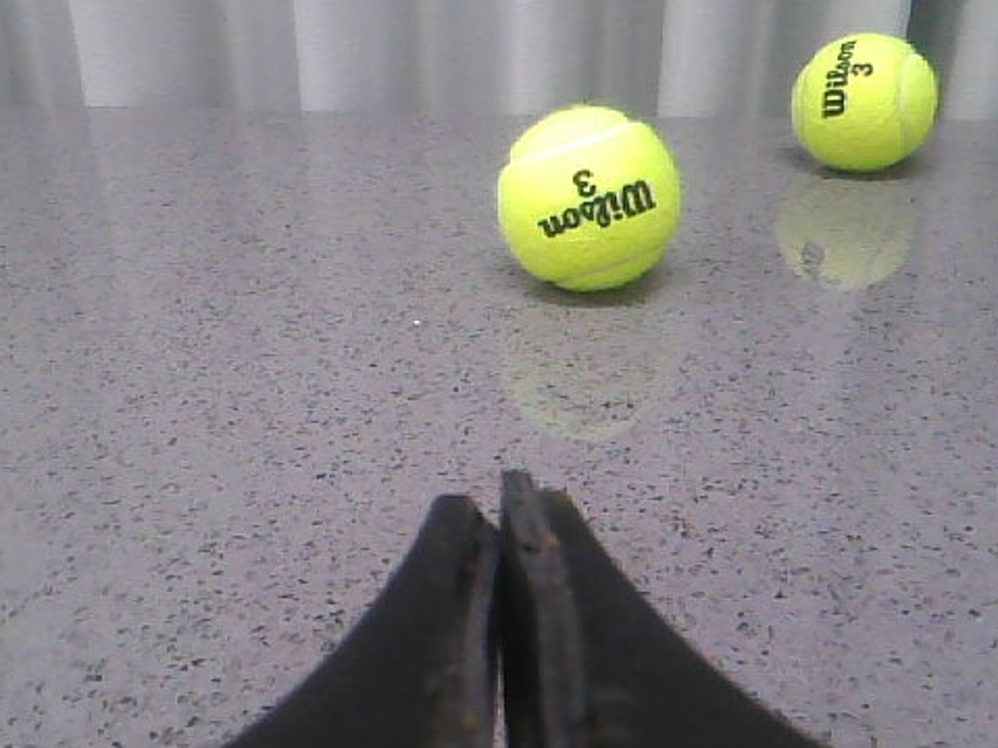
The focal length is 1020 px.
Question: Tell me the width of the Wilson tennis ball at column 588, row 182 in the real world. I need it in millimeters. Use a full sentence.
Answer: To grasp the Wilson tennis ball at column 588, row 182, the gripper must open about 65 mm.

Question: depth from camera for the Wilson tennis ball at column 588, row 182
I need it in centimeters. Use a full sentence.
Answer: The range from the camera to the Wilson tennis ball at column 588, row 182 is 35.1 cm.

